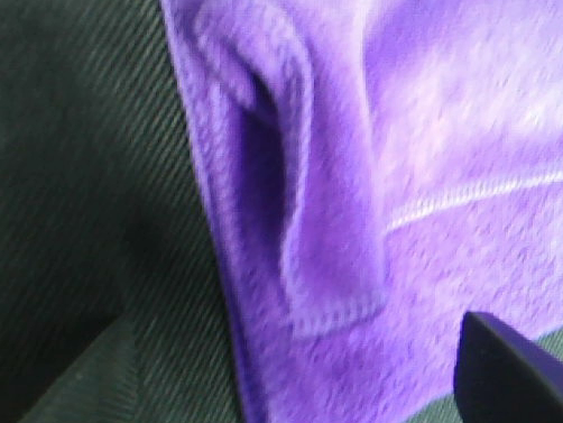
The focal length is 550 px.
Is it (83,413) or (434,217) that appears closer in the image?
(83,413)

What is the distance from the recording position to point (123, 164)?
115 mm

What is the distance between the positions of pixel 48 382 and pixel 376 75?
9.3cm

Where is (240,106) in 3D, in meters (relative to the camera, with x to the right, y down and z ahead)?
(-0.009, -0.023, 0.119)

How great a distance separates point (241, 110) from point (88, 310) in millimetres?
52

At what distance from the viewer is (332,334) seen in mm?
130

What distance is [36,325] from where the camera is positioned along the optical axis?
109 millimetres

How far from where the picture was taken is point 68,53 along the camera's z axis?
0.359 feet

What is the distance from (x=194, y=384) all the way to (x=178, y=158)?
5.0 cm

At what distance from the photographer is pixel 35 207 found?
10.8cm

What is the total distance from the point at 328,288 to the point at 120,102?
0.199 feet

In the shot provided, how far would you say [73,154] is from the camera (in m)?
0.111

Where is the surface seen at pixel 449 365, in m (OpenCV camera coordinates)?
(0.045, 0.041, 0.149)

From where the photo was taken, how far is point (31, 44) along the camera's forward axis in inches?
4.19

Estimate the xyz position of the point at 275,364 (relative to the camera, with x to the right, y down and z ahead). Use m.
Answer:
(-0.001, 0.035, 0.126)

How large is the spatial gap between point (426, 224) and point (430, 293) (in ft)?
0.060

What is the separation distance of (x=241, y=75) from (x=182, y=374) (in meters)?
0.066

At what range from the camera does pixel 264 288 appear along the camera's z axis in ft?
0.405

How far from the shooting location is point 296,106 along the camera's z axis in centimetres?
11.6
